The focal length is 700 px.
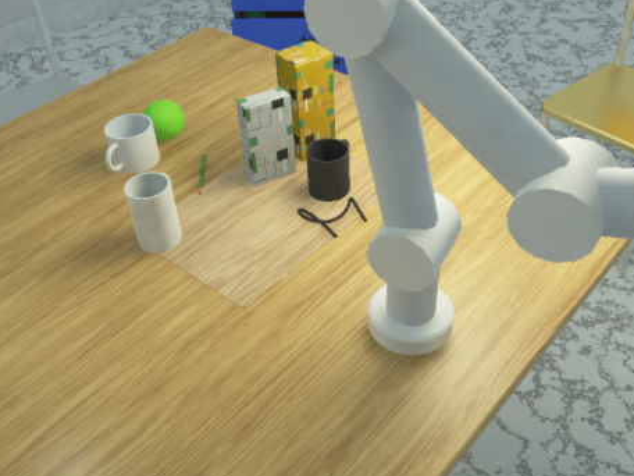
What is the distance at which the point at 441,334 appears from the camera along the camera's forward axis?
96.8cm

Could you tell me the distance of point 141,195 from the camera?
3.825 feet

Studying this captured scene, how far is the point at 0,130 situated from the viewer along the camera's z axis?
58.98 inches

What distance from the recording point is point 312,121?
1306 millimetres

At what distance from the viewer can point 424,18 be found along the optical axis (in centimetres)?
71.6

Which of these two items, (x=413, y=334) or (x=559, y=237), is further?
(x=413, y=334)

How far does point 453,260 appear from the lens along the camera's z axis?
1.123m

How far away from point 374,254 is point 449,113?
239 millimetres

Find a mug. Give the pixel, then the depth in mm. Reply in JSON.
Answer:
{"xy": [153, 212], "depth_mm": 1113}

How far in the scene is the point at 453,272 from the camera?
110.3 centimetres

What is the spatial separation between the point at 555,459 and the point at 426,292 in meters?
1.113

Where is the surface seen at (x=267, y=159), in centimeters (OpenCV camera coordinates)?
(-8.9, -14.2, 127.1)

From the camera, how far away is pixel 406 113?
787 mm

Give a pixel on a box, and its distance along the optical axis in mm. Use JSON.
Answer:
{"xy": [267, 135], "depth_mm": 1241}

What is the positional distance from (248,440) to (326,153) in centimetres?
57.0

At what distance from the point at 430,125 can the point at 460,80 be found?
72.8cm

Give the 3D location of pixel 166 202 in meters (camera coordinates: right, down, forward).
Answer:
(-0.241, -0.057, 1.118)

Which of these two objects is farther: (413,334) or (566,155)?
(413,334)
